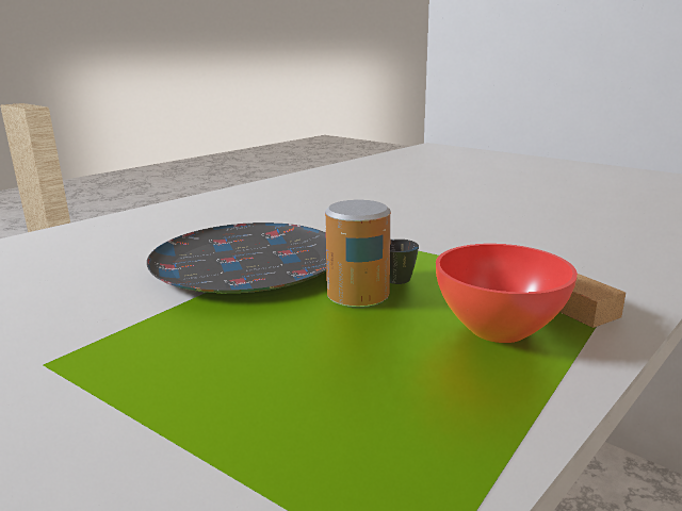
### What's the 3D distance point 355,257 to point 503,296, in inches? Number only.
6.9

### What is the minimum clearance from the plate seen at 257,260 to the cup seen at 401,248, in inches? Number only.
2.2

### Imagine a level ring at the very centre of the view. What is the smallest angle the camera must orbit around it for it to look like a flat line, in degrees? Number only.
21

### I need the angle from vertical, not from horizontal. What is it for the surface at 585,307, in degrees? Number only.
0

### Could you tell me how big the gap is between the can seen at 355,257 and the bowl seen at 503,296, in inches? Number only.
2.5

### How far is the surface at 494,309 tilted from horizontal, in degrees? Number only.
73

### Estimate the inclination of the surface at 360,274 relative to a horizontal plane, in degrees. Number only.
90

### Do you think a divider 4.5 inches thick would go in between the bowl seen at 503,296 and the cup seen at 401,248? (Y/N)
N

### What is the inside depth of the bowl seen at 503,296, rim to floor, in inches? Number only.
2.6

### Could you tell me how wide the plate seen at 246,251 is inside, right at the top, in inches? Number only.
10.2

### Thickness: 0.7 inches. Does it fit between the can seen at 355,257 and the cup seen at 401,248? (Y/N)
N

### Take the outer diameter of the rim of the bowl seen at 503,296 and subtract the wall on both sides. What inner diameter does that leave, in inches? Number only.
5.0

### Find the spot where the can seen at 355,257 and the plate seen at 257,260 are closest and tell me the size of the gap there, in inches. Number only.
0.7

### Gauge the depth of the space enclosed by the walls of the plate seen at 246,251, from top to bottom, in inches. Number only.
0.6

